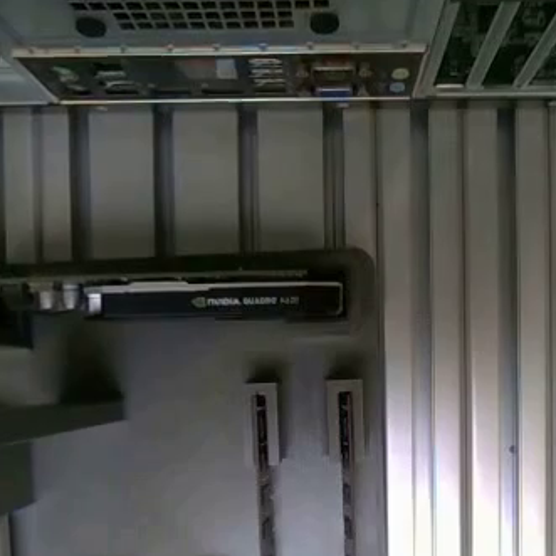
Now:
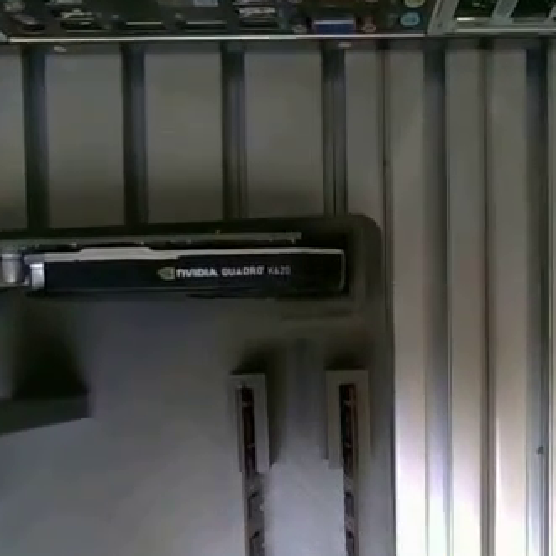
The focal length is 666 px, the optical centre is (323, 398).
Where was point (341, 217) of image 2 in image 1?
[340, 250]
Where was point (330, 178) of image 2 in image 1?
[330, 217]
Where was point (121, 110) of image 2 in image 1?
[153, 158]
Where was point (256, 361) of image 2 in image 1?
[267, 372]
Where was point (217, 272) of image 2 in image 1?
[240, 301]
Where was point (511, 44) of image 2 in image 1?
[483, 104]
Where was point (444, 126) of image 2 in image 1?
[427, 173]
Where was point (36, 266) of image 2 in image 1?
[94, 296]
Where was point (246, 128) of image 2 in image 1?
[259, 174]
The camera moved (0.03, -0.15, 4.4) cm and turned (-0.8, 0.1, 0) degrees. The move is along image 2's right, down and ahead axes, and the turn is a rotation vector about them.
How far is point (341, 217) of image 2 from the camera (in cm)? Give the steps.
In image 1: (340, 250)
Lens distortion: small
Without the rotation = (340, 250) rotated by (0.8, -0.1, 0) degrees = (339, 240)
Disparity in y = 240 - 217 = 23 px
Pixels from centre = 240 - 398 = -158 px
Depth = (focal length * move down - pixels from centre * move ahead) / disparity = (666 * (-0.15) - (-158) * 4.4) / 23 = (-99.9 - (-695.2)) / 23 = 595.3 / 23 = 25.9 cm
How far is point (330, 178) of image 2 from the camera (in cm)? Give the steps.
In image 1: (330, 217)
Lens distortion: small
Without the rotation = (330, 217) rotated by (0.8, -0.1, 0) degrees = (329, 207)
Disparity in y = 207 - 178 = 29 px
Pixels from centre = 207 - 398 = -191 px
Depth = (focal length * move down - pixels from centre * move ahead) / disparity = (666 * (-0.15) - (-191) * 4.4) / 29 = (-99.9 - (-840.4)) / 29 = 740.5 / 29 = 25.5 cm
